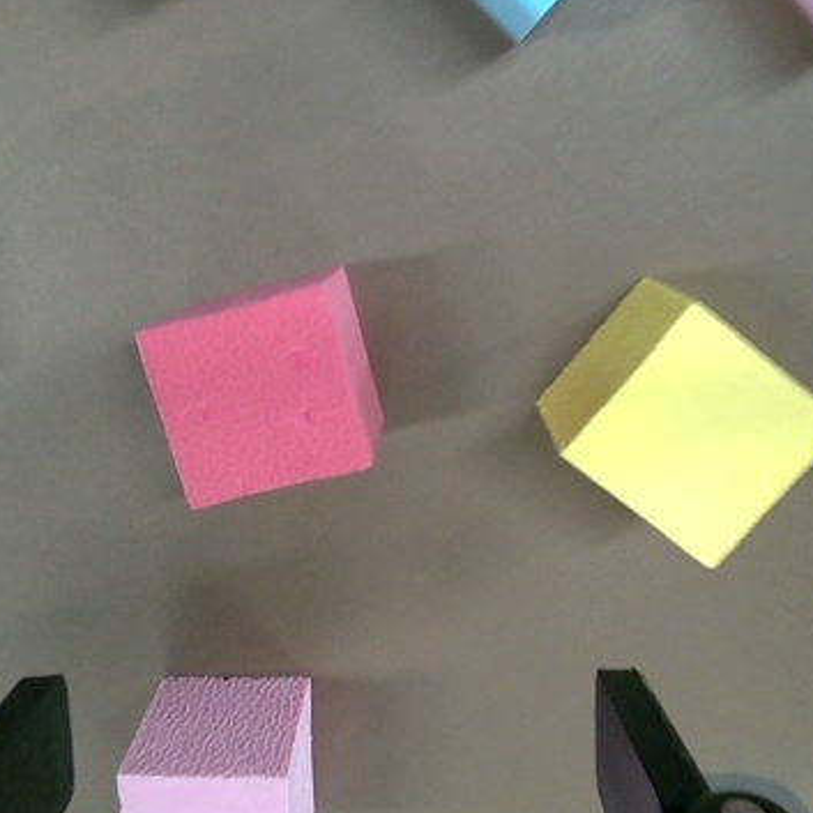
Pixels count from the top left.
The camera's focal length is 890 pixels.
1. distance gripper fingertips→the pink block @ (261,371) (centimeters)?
12.4
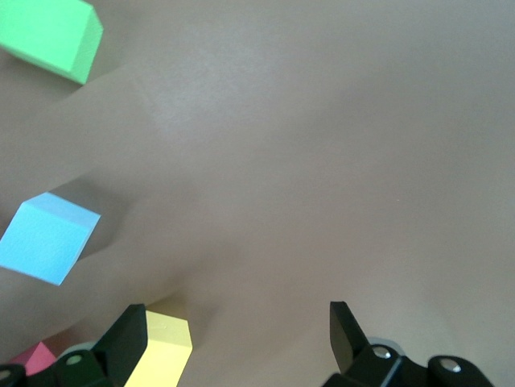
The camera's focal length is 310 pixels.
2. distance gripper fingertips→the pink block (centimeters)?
30.2
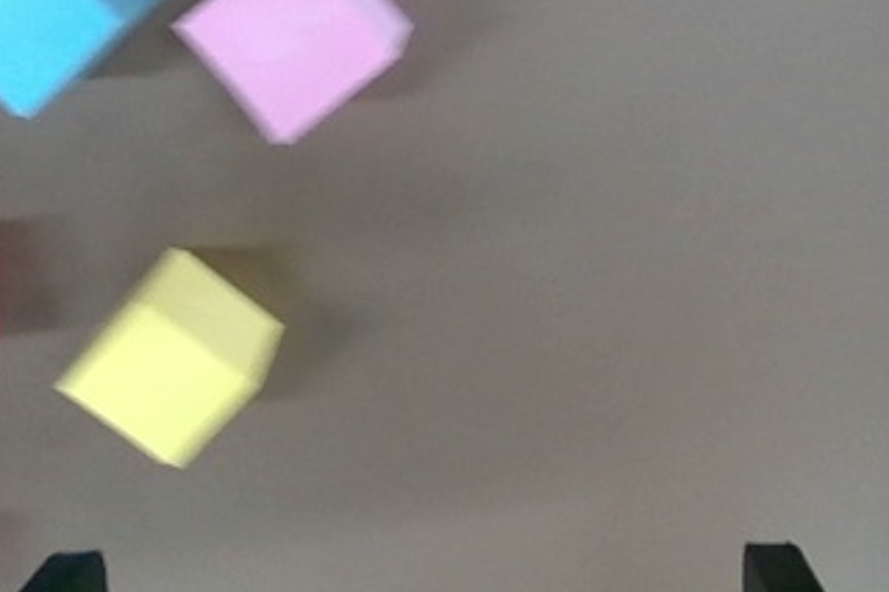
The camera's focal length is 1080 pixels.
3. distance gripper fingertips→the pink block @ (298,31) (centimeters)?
29.4
